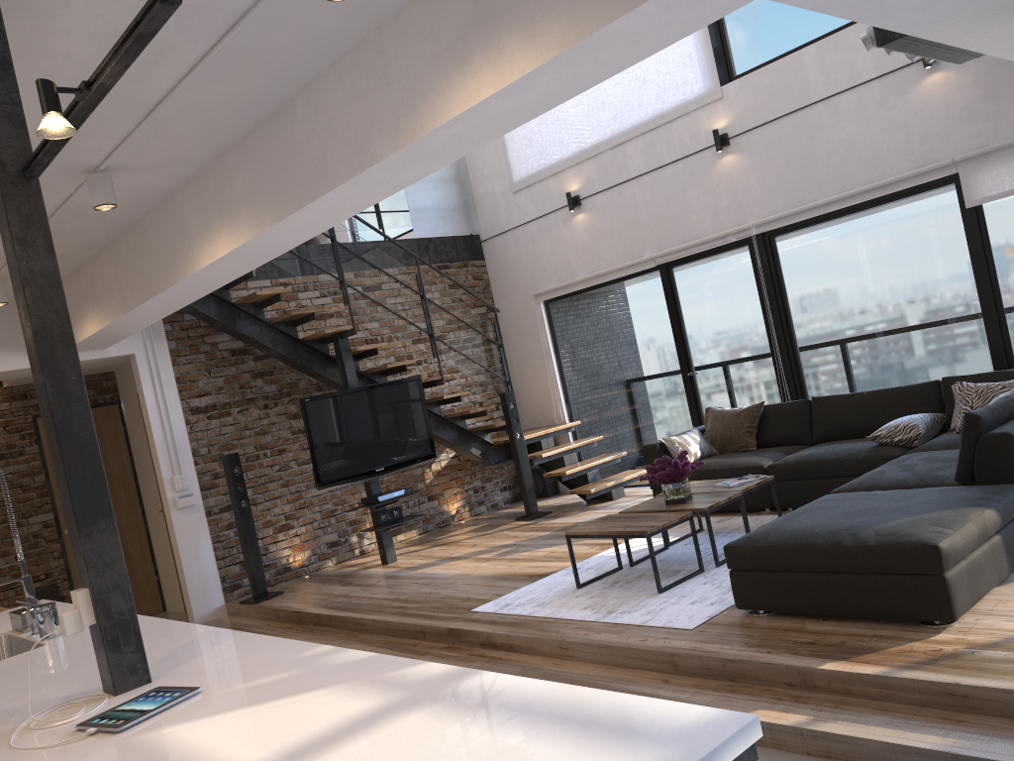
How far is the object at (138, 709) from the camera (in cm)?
215.3
